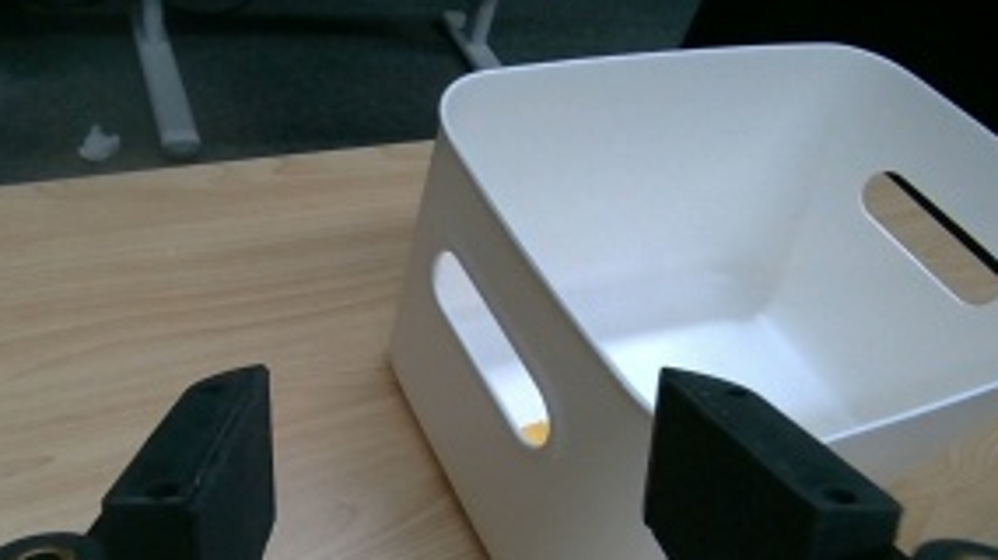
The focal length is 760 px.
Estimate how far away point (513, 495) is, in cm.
28.7
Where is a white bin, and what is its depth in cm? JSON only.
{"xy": [649, 236], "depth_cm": 42.6}
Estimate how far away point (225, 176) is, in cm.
45.0
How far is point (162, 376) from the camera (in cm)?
35.8
